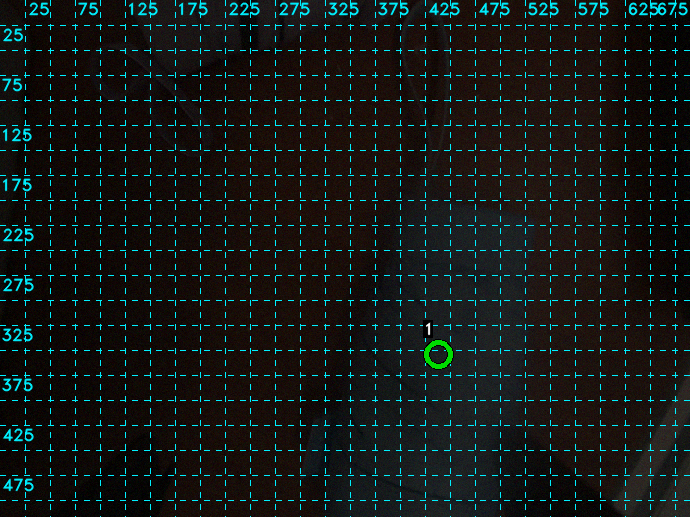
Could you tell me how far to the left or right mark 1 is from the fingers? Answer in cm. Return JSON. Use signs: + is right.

{"right_cm": 3.8}

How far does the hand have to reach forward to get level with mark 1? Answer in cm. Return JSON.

{"value_cm": 3.6}

